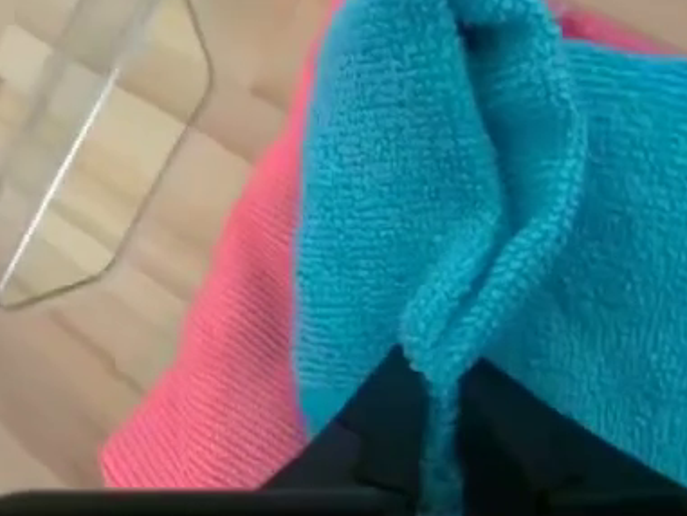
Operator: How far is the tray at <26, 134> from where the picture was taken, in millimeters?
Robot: 261
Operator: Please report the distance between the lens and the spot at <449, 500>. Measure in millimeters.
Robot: 89
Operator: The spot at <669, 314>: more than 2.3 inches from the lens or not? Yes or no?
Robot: Yes
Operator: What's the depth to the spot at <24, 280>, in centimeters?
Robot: 25.2
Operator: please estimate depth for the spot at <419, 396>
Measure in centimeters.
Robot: 8.3
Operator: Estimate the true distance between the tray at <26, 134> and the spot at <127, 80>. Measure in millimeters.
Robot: 55
